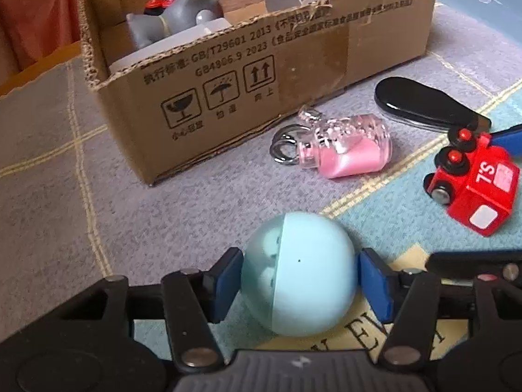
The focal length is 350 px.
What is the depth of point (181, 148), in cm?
19.0
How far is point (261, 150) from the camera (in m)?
0.212
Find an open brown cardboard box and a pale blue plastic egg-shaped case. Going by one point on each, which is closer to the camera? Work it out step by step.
Open brown cardboard box: at (259, 84), depth: about 19.4 cm
Pale blue plastic egg-shaped case: at (300, 272), depth: about 13.0 cm
Comparison: 13.0 < 19.4
Answer: pale blue plastic egg-shaped case
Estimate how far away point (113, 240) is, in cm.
17.0
